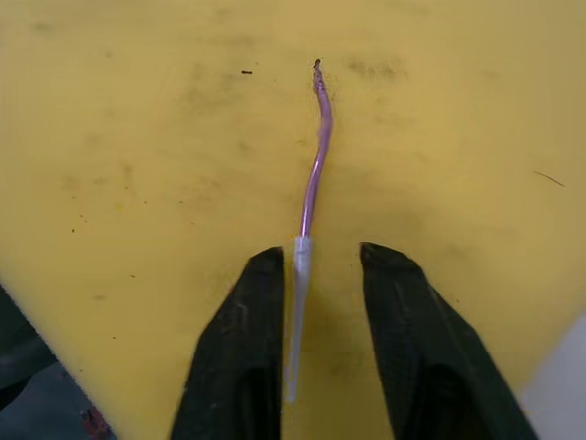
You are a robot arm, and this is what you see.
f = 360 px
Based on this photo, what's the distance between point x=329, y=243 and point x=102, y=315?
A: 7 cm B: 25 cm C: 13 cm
A: 7 cm
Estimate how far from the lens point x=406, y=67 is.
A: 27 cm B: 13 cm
B: 13 cm
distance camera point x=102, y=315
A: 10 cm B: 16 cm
A: 10 cm
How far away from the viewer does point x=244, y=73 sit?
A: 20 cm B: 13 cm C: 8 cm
B: 13 cm
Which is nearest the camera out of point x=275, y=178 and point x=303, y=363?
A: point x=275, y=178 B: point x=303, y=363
B: point x=303, y=363
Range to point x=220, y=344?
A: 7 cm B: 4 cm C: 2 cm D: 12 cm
A: 7 cm
